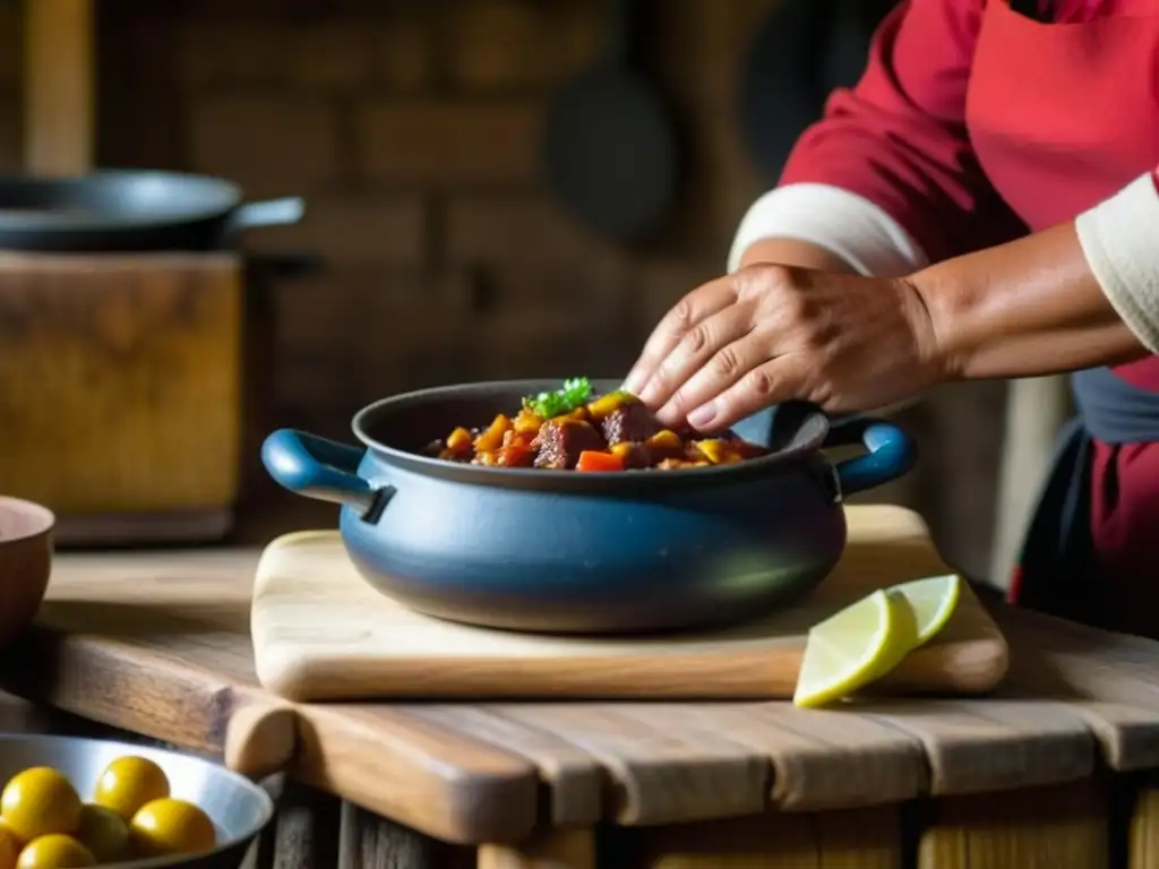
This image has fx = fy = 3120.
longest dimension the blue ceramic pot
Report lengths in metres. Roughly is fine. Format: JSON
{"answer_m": 0.3}
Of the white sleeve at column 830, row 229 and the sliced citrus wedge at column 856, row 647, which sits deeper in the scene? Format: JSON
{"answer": "white sleeve"}
